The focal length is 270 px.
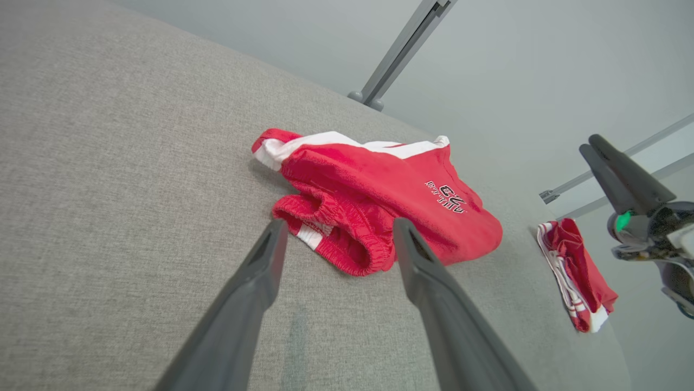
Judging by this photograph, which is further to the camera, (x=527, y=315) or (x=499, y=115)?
(x=499, y=115)

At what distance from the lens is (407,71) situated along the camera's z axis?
2.225ft

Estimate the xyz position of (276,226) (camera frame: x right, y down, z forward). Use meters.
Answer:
(-0.025, 0.013, 0.096)

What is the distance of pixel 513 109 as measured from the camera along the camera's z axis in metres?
0.79

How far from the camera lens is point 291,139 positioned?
0.21 metres

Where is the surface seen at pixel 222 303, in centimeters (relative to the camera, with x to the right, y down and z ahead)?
(-3.2, 2.9, 6.8)

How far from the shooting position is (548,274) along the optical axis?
0.41m

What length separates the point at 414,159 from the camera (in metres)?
0.33

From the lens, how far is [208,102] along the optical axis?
255 mm

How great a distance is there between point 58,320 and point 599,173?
0.41 meters

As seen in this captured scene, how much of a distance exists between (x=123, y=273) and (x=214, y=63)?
238mm

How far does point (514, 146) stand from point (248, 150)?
96.7 cm

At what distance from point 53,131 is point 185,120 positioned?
0.282 ft

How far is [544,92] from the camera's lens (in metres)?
0.74

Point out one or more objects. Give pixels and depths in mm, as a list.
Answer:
- elastic waistband (347,250): 225 mm

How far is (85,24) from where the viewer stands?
0.787ft

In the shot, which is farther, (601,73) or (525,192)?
(601,73)

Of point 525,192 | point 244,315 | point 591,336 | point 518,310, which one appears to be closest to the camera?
point 244,315
